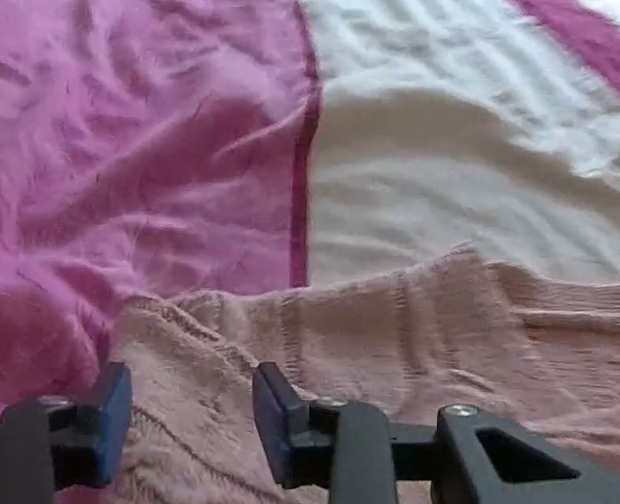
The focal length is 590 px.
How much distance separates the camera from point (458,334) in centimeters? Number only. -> 25.0
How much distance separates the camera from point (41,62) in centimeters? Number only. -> 33.8
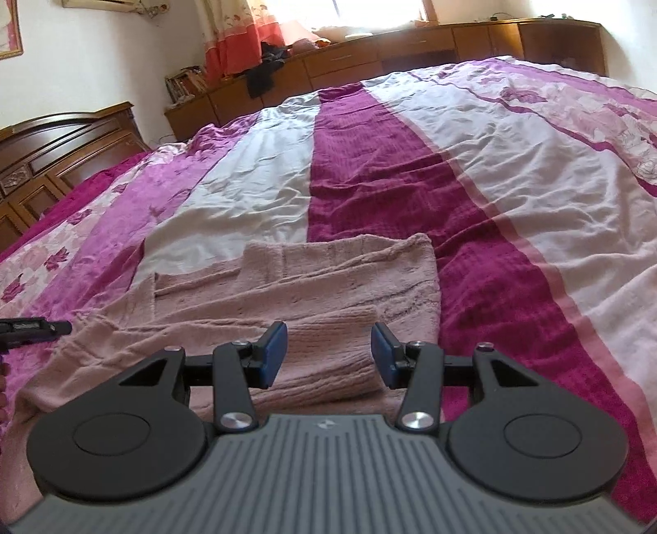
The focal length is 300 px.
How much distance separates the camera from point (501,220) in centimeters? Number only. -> 23.9
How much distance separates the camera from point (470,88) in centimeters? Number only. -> 63.6
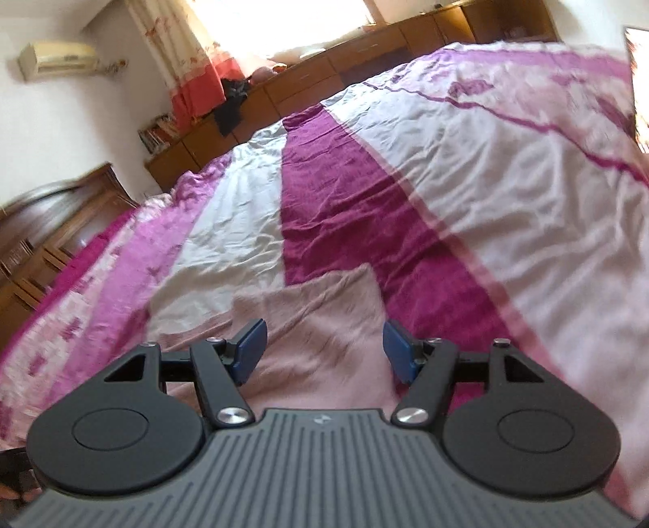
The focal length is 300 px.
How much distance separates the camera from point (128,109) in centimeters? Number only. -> 218.8
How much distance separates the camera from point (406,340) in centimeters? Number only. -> 10.4
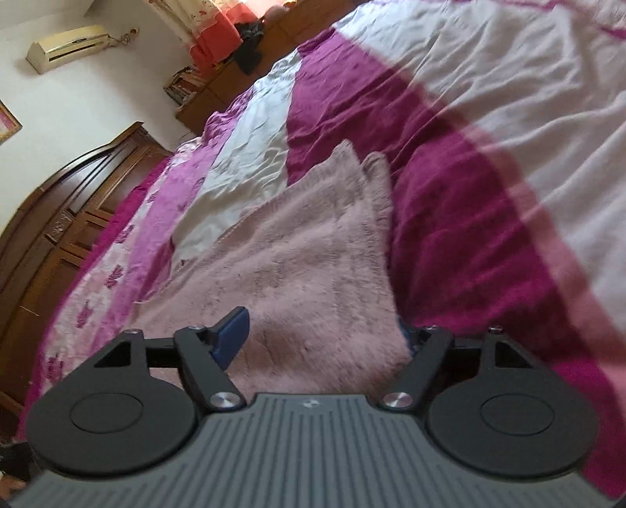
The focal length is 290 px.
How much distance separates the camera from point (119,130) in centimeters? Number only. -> 163.0
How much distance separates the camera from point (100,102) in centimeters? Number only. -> 152.3
